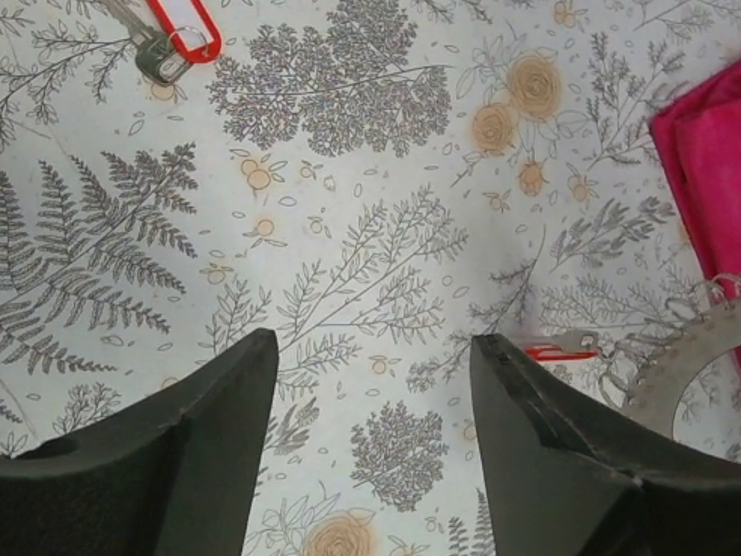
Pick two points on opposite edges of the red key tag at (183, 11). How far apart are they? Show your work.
Real size ~ 2.1 cm
Opposite edges: (162, 24), (199, 2)
Apparent size = sqrt((199 - 162)**2 + (24 - 2)**2) = 43 px
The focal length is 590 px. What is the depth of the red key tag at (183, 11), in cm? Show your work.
Depth = focal length * real size / apparent size = 590 * 2.1 / 43 = 28.8 cm
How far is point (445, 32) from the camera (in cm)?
33.0
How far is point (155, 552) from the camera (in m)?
0.08
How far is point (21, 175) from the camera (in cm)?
25.1
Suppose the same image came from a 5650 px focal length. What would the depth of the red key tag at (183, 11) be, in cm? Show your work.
Depth = focal length * real size / apparent size = 5650 * 2.1 / 43 = 275.9 cm
